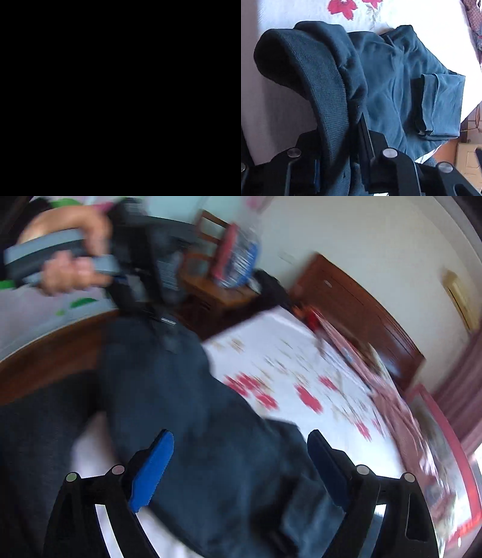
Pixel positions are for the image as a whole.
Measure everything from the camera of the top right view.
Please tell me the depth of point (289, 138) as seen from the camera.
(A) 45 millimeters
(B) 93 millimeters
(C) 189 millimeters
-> C
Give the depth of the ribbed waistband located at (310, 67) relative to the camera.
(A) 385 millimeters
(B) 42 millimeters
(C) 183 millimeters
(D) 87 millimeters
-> D
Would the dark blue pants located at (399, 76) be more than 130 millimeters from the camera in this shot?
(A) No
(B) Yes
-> B
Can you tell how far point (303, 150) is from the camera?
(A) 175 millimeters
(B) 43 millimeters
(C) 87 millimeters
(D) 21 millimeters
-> C
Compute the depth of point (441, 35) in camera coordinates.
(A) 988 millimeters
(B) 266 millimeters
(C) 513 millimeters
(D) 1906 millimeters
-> C
